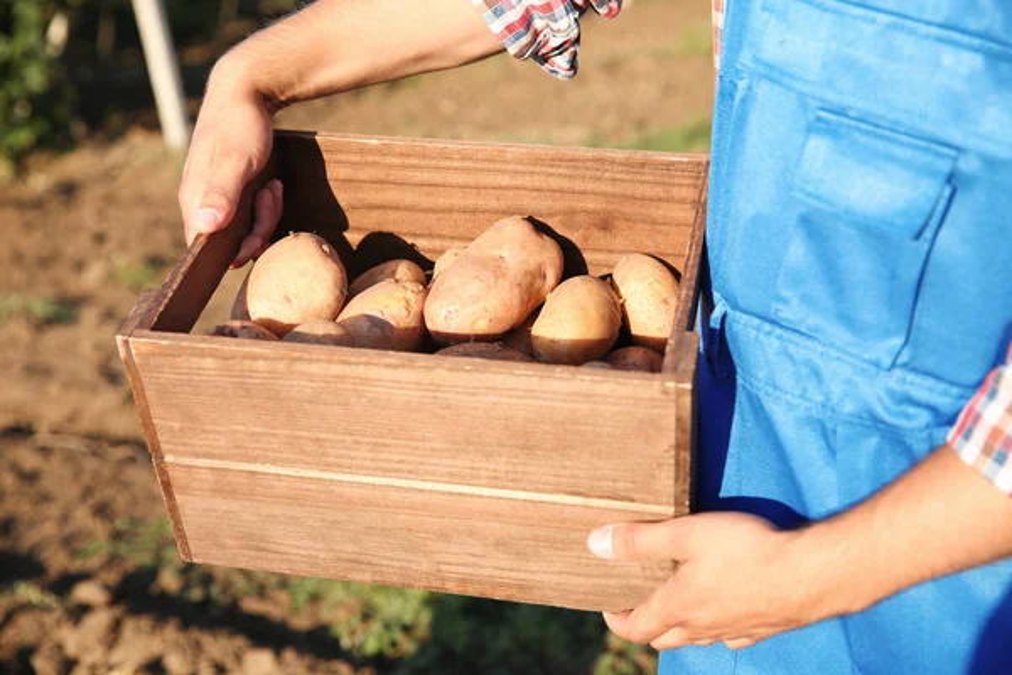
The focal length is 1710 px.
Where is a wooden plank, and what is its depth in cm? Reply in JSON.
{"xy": [415, 415], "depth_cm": 111.7}
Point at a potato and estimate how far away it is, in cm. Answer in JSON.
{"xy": [493, 284], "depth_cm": 126.6}
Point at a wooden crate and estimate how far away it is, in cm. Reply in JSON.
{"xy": [427, 415], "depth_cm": 111.5}
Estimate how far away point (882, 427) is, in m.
1.118
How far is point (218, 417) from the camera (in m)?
1.161
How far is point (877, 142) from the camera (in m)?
1.071
